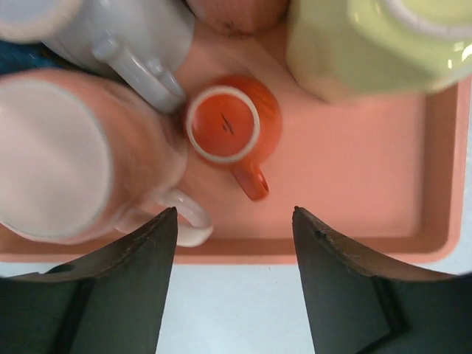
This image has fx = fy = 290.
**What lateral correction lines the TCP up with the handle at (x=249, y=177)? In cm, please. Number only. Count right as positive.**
+0.9

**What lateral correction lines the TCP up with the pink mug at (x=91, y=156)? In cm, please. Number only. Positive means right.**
-6.2

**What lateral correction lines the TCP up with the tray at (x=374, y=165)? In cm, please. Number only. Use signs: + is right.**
+9.5

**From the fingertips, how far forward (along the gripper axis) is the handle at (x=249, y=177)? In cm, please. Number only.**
2.9

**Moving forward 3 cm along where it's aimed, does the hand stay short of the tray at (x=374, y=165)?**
yes

